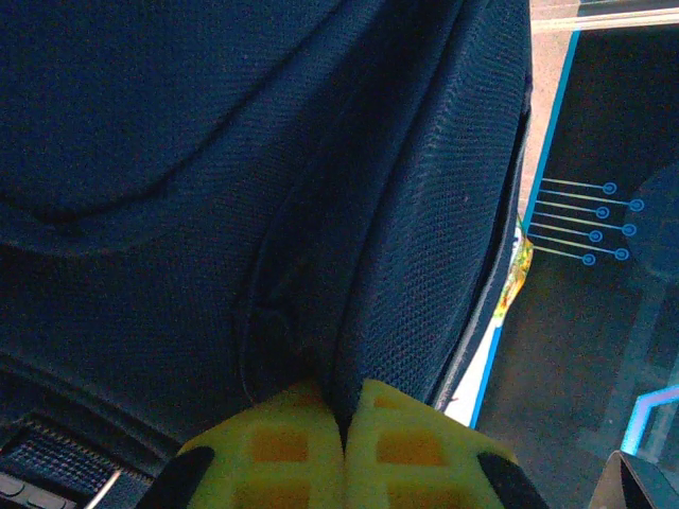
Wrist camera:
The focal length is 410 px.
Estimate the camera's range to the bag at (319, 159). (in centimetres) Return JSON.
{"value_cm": 9.5}

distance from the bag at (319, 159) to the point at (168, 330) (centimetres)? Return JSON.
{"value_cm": 5.0}

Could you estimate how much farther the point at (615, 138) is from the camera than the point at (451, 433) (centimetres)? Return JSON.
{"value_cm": 54.5}

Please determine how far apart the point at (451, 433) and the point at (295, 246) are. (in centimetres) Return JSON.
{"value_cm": 4.9}

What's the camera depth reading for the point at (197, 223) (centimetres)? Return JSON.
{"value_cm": 8.4}

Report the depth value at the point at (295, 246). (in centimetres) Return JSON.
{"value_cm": 9.2}

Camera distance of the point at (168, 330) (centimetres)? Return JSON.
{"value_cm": 8.8}

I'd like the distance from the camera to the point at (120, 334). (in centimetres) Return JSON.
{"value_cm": 8.4}

